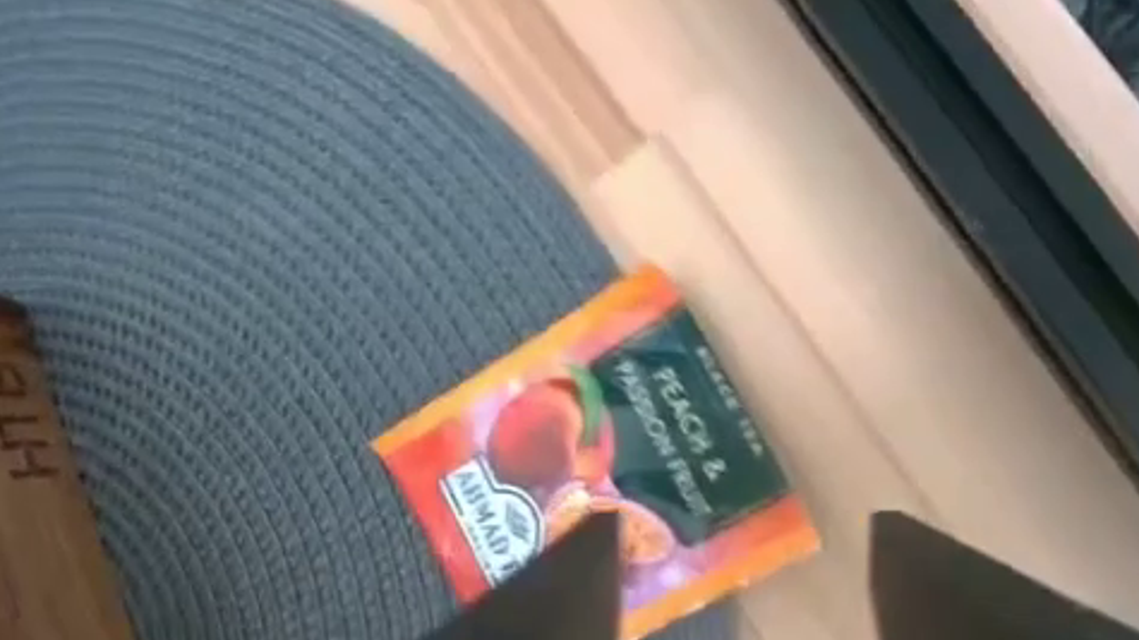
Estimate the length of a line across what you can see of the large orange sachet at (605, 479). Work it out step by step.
Physical size ≈ 7.4 cm
Endpoints: (446, 570), (742, 401)
Size in pixels = √((742 − 446)² + (570 − 401)²) = 341 px
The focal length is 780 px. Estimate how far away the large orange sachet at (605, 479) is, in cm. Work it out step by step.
Depth = focal length × physical size ÷ size in pixels = 780 × 7.4 ÷ 341 = 16.9 cm
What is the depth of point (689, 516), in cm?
15.9
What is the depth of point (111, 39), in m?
0.191
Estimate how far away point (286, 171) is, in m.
0.181
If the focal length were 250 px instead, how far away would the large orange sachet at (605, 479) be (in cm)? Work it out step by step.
Depth = focal length × physical size ÷ size in pixels = 250 × 7.4 ÷ 341 = 5.4 cm
